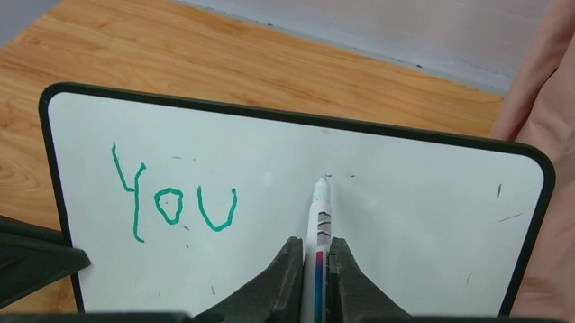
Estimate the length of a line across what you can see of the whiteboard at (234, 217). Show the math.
Physical size ≈ 29.2 cm
Edges: (56, 194), (527, 257)
Size in pixels = √((527 − 56)² + (257 − 194)²) = 475 px
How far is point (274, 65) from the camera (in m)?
0.507
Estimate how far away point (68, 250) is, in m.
0.262
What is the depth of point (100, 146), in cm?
23.2
